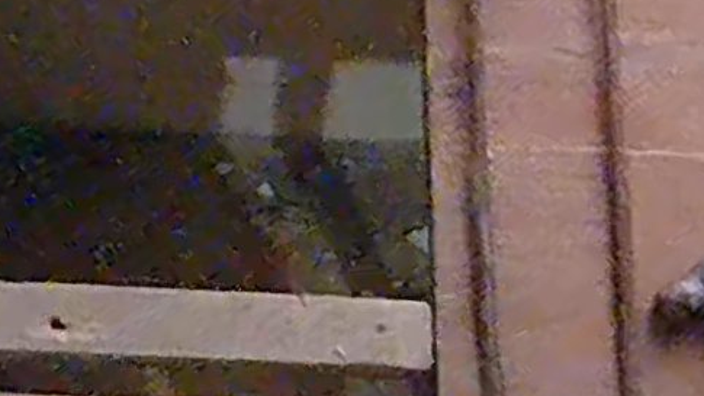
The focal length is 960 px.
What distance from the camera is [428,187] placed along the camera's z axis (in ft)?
1.900

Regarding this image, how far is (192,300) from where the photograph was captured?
554 mm

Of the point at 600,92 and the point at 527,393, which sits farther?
the point at 600,92

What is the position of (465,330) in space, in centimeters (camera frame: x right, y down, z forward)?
(6.4, 7.5, 55.3)

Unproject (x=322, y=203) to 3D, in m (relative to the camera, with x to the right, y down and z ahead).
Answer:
(-0.018, 0.003, 0.578)

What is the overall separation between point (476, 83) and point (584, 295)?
146 mm

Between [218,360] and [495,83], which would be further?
[495,83]

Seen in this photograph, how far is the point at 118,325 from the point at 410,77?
23.6 centimetres

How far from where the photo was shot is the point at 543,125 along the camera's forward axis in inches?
23.62

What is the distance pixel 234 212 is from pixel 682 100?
0.286 meters

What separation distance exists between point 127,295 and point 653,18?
1.229 ft

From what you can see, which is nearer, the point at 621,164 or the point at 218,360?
the point at 218,360

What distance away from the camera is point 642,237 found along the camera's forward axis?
22.81 inches

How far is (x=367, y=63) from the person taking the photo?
61.7 cm

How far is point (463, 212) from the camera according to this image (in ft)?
1.884

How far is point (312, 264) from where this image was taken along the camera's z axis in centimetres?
56.6

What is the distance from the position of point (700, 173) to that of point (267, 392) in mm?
293

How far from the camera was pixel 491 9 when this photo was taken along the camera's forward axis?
2.058ft

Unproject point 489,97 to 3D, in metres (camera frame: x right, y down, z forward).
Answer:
(0.085, -0.062, 0.604)

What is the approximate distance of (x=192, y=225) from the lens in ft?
1.901

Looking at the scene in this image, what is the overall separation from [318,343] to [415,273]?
0.070m
